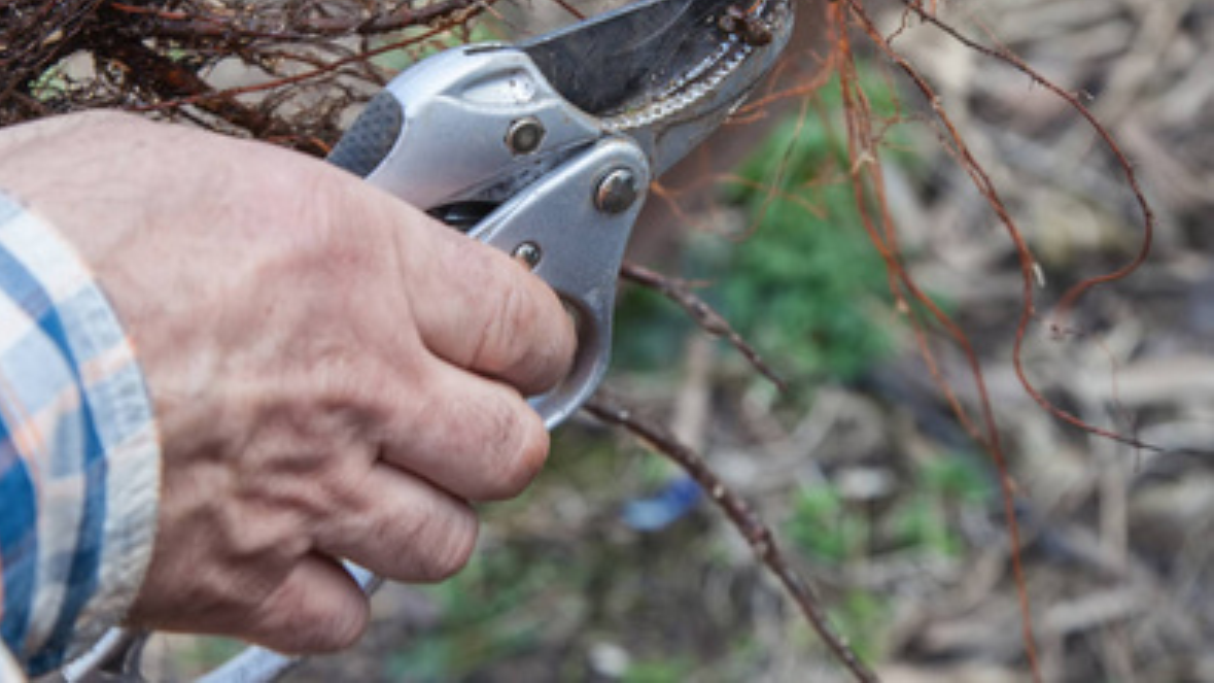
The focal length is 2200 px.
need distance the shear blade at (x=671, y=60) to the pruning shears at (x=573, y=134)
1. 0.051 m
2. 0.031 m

2

